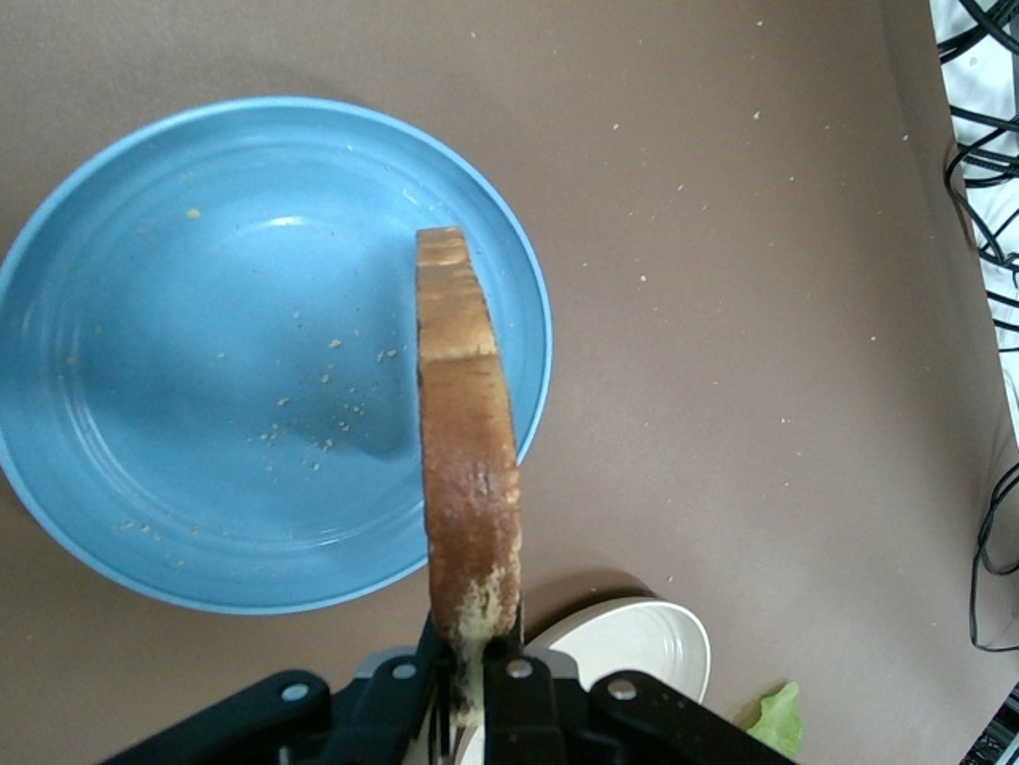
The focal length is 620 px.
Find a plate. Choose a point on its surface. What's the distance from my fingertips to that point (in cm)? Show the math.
Where the fingertips would meet: pixel (475, 622), depth ~ 16.4 cm
Plate: pixel (210, 330), depth ~ 22.5 cm
Forward = object depth - fingertip depth = 22.5 - 16.4 = 6.1 cm
Right of the fingertips ~ -10.1 cm
Down from the fingertips ~ -8.4 cm
Straight-line distance = sqrt(forward**2 + right**2 + down**2) = sqrt(6.1**2 + (-10.1)**2 + (-8.4)**2) = 14.5 cm
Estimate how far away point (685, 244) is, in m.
0.328
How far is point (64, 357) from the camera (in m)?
0.200
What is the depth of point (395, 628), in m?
0.321
